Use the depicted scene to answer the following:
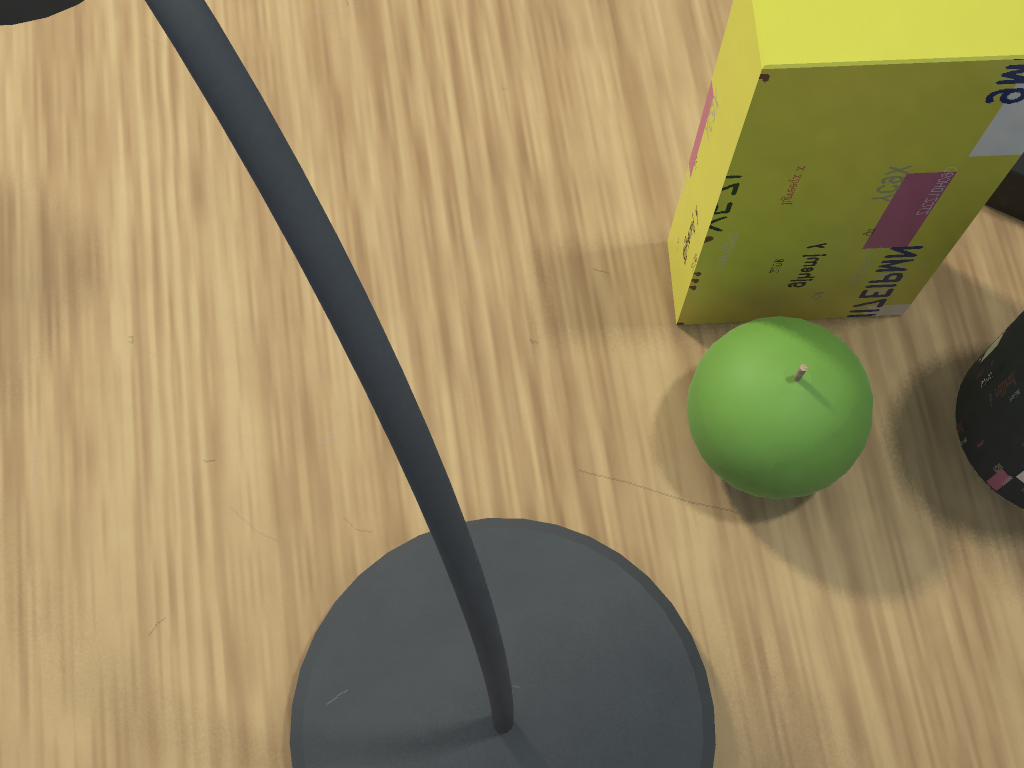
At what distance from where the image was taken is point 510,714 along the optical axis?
40.7 centimetres

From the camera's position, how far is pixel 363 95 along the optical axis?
0.55 metres

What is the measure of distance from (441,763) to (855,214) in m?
0.23

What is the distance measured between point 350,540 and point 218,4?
0.25 m

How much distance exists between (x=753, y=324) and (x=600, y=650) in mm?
128

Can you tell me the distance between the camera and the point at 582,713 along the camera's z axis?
44.8 centimetres

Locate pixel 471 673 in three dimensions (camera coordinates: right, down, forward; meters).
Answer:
(-0.014, 0.101, 0.453)

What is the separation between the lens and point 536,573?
46.5 cm

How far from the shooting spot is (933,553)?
0.49 meters

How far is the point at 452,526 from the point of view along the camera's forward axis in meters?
0.25

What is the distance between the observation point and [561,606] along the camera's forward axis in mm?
461

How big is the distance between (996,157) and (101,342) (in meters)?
0.34

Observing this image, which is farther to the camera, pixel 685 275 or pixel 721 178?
pixel 685 275

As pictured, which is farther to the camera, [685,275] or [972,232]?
[972,232]

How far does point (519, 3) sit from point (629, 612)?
27.5 cm

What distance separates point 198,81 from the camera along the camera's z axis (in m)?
0.19

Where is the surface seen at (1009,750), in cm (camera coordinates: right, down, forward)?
(17.8, 13.1, 46.3)

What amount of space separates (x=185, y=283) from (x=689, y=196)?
0.670 ft

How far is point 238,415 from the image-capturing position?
504mm

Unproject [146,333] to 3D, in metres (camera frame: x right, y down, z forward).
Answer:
(-0.145, -0.020, 0.515)

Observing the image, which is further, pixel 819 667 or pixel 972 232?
pixel 972 232

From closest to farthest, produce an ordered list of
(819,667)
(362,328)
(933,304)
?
(362,328)
(819,667)
(933,304)

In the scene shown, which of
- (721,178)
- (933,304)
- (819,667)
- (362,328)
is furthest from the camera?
(933,304)
